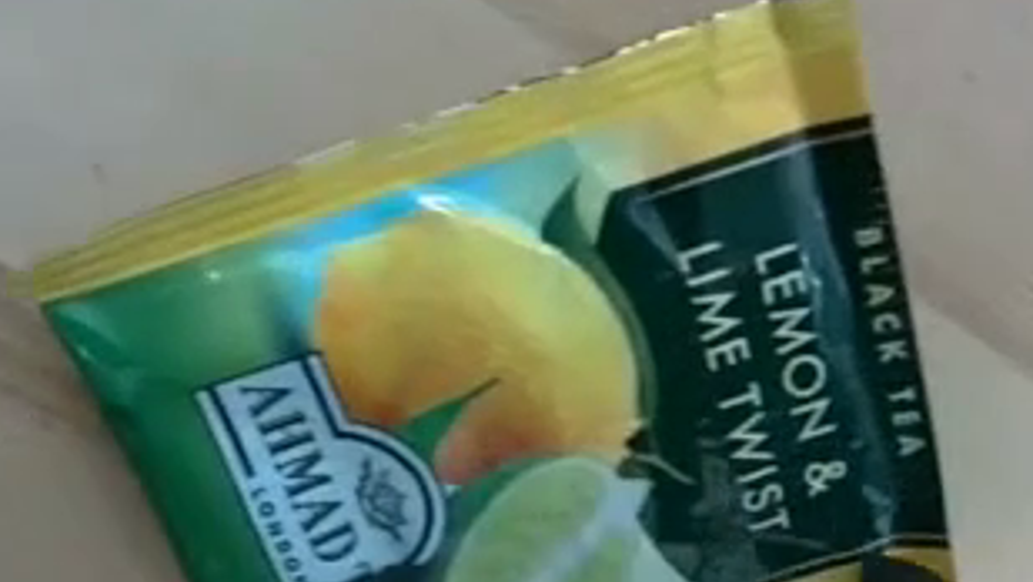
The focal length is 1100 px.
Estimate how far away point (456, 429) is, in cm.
9.9
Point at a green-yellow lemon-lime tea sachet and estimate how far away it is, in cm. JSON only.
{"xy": [506, 349], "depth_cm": 9.6}
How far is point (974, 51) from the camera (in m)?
0.099
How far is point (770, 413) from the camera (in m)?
0.099
